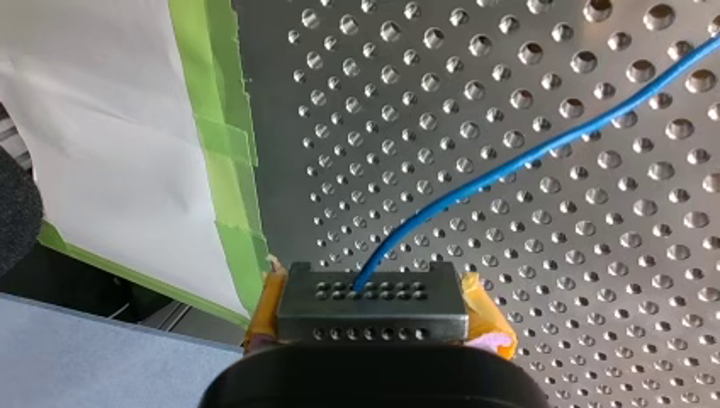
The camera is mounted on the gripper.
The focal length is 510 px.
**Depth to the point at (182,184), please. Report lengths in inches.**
Around 14.7 in.

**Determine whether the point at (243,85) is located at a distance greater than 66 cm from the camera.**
no

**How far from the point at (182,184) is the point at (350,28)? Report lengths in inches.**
Estimated: 7.8 in.

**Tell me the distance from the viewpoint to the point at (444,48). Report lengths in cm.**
Roughly 21.8 cm from the viewpoint.

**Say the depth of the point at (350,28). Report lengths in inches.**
Maybe 9.1 in.

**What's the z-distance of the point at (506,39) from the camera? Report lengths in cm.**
Close to 20.4 cm.

